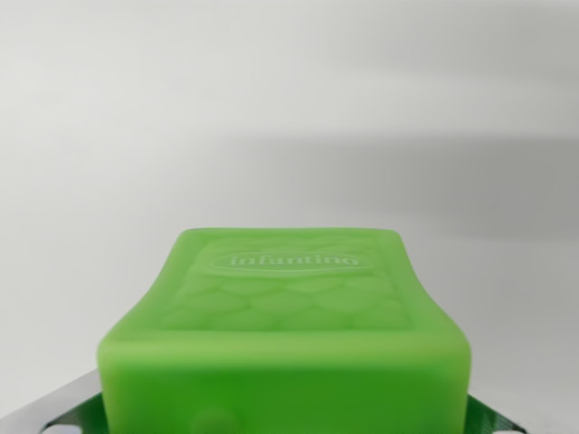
- the point at (148,86) z-depth: 25 centimetres
- lens-to-point at (358,147) distance: 26 centimetres
- depth reading for the point at (356,123): 26 centimetres
- 3D dist the point at (356,123) to the point at (494,146): 8 centimetres
- the point at (105,225)–the point at (358,147) distance: 16 centimetres
- the point at (494,146) depth: 26 centimetres
- line length the point at (73,158) to the point at (351,184): 16 centimetres
- distance camera to the point at (73,158): 26 centimetres
